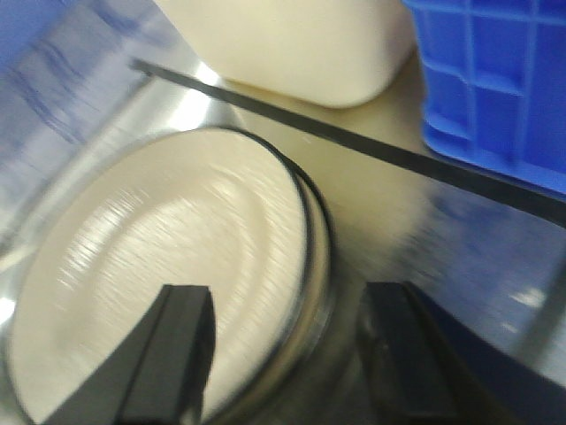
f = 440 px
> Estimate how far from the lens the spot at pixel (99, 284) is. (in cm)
31.8 centimeters
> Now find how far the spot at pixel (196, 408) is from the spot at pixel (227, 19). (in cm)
32.5 centimeters
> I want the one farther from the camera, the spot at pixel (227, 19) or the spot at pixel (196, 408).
The spot at pixel (227, 19)
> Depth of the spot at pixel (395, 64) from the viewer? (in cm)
35.8 centimeters
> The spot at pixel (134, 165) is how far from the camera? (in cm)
34.9 centimeters
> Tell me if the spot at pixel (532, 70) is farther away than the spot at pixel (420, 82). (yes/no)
No
